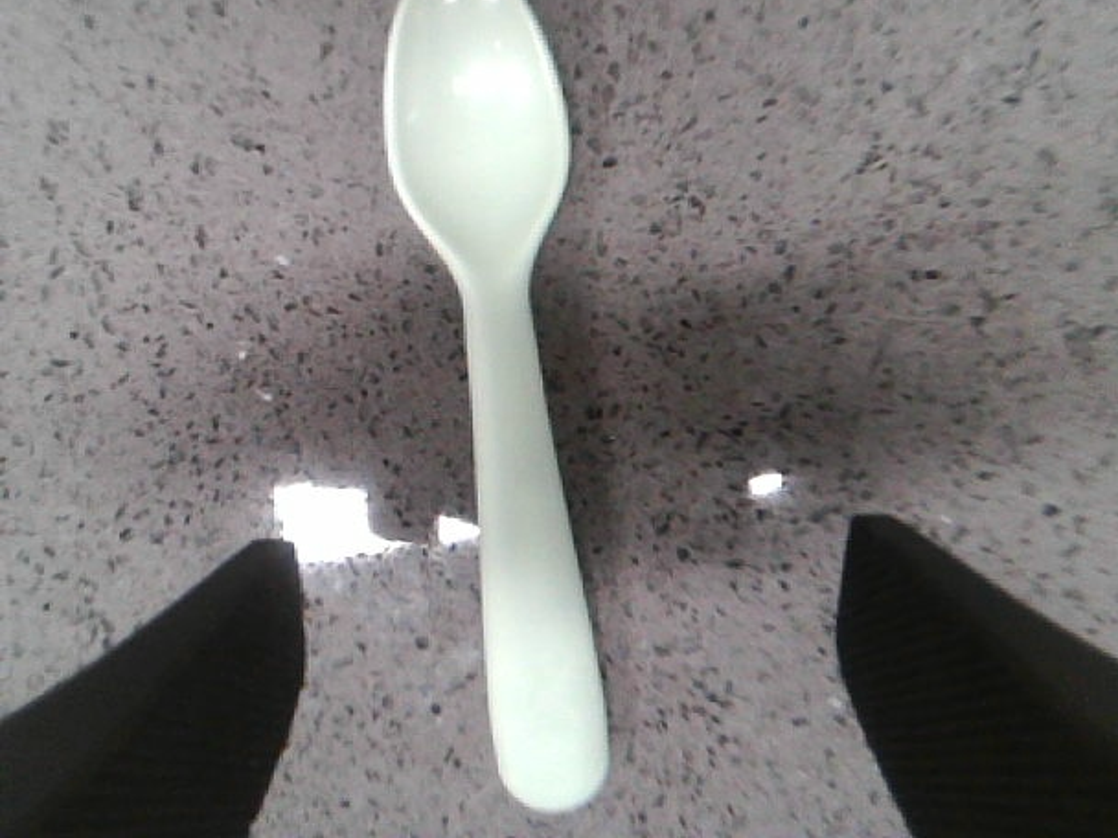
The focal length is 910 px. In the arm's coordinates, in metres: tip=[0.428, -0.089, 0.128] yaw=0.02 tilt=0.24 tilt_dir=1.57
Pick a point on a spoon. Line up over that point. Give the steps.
Spoon: pixel (475, 120)
Going straight down, the gripper lands at: (564, 487)
Gap right in the image ≈ -0.017 m
Gap up in the image ≈ 0.065 m
Image right, in the arm's axes = (cos(yaw), sin(yaw)) = (cos(0.02), sin(0.02)) = (1.000, 0.020)
Image up, in the arm's axes = (-sin(yaw), cos(yaw)) = (-0.020, 1.000)
Move = gap right * image right + gap up * image up = -0.017 * (1.000, 0.020) + 0.065 * (-0.020, 1.000) = (-0.018, 0.065) m
New position = tip + move = (0.428, -0.089) + (-0.018, 0.065) = (0.410, -0.024) m
Distance to move = sqrt((-0.018)^2 + 0.065^2) = 0.067 m
Already lined up (within 0.02 m)? 0.067 >= 0.02, so no
